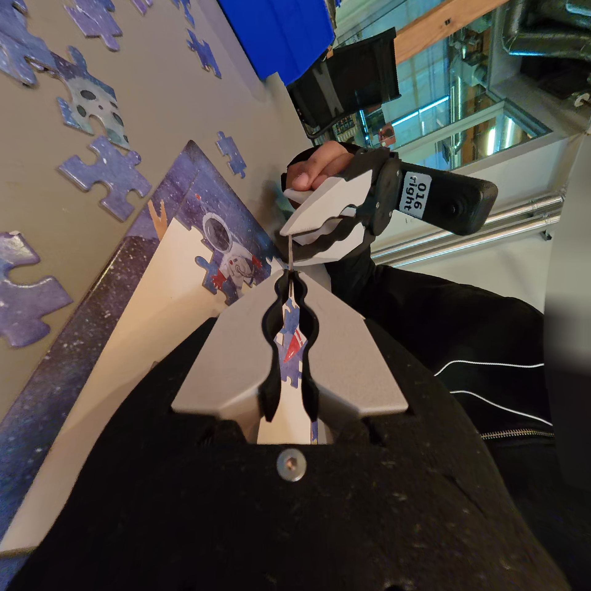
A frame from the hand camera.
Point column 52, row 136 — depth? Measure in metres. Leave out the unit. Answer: 0.096
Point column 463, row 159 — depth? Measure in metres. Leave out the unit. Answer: 3.843
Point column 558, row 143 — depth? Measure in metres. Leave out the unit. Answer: 2.297
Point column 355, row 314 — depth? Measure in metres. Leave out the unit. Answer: 0.098
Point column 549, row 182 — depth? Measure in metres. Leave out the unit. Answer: 2.559
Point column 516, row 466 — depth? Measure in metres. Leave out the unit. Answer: 0.255
